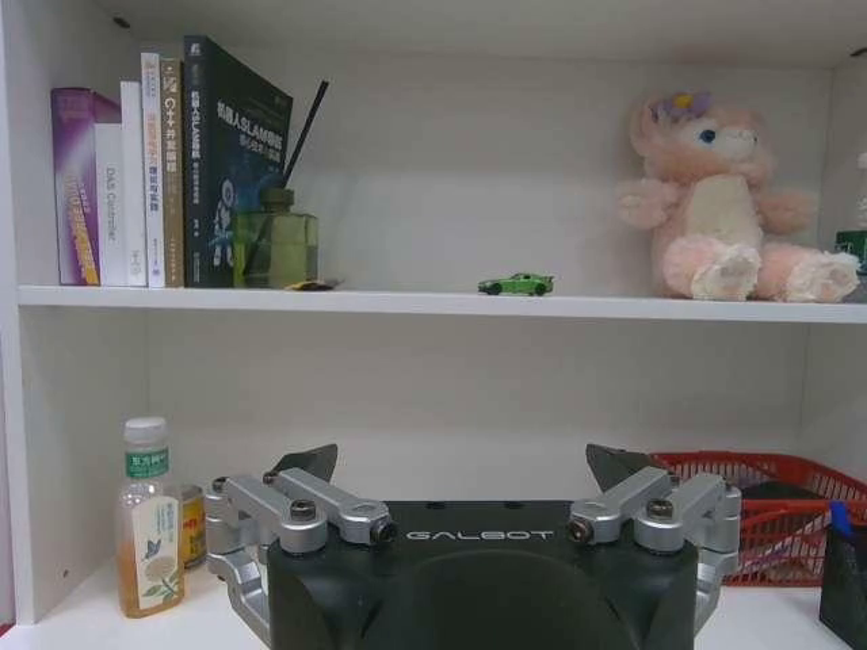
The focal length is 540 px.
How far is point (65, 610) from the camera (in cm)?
56.7
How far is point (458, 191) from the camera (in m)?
0.745
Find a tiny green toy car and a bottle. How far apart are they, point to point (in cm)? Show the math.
Tiny green toy car: at (522, 283), depth ≈ 57.6 cm
Bottle: at (149, 504), depth ≈ 54.7 cm
Gap in the image plane ≈ 45.1 cm
Depth gap = 57.6 − 54.7 = 2.9 cm
Total distance = √(gap in the image plane² + depth gap²) = √(45.1² + 2.9²) = 45.2 cm
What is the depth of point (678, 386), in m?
0.780
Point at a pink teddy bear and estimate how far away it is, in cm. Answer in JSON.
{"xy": [702, 199], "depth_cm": 64.5}
